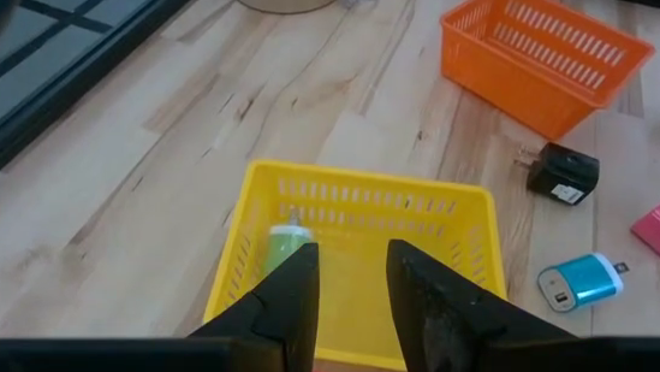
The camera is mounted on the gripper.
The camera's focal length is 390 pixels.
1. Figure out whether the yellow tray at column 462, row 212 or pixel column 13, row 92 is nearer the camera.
The yellow tray at column 462, row 212.
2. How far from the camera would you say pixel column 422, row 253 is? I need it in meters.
0.096 meters.
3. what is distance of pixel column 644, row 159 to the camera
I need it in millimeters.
341 millimeters.
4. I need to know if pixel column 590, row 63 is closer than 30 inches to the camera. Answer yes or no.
Yes.
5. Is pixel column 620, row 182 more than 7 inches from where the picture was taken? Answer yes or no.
Yes.
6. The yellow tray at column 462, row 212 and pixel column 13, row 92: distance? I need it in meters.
1.818 meters.
